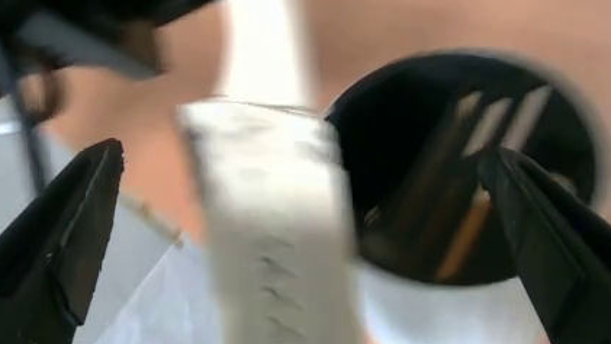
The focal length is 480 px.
[request] Guess how far the spot at pixel <598, 64> is from the lens.
[reply] 478 mm
[request] The spot at pixel <399, 267> is how far from the camera?
[reply] 220 mm
[request] Roughly how much farther back than the spot at pixel <250, 272> is the spot at pixel <576, 122>?
[reply] 116 mm
